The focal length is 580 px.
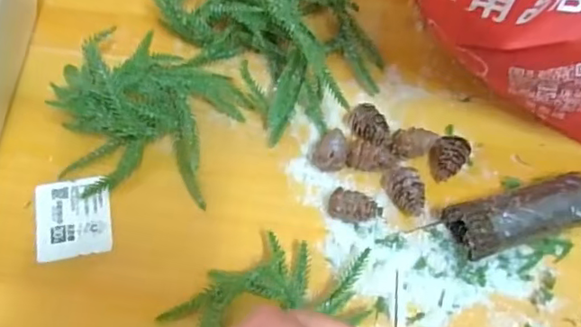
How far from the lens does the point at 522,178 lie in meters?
0.433

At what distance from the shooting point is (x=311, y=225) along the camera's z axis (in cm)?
40.1

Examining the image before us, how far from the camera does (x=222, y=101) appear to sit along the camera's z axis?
443 mm

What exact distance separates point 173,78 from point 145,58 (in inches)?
1.00

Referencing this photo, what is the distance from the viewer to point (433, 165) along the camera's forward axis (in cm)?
42.8

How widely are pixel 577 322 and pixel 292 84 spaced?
0.253 metres

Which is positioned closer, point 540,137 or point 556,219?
point 556,219

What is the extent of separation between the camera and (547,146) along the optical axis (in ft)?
1.484

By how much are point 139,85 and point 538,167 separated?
0.304m

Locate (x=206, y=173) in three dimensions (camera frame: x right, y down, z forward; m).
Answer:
(-0.060, 0.007, 0.412)

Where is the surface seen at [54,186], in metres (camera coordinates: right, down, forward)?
(-0.166, 0.016, 0.405)

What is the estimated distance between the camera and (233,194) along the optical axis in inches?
16.08

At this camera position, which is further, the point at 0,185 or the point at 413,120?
the point at 413,120

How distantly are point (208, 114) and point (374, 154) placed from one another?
0.127 m

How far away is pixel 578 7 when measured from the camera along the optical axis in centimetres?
34.4

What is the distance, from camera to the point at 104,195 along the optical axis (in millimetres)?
405

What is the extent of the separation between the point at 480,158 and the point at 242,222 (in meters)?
0.186

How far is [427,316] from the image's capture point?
14.54 inches

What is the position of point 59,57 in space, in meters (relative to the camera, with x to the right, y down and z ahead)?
(-0.197, -0.091, 0.496)

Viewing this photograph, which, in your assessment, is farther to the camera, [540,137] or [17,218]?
[540,137]
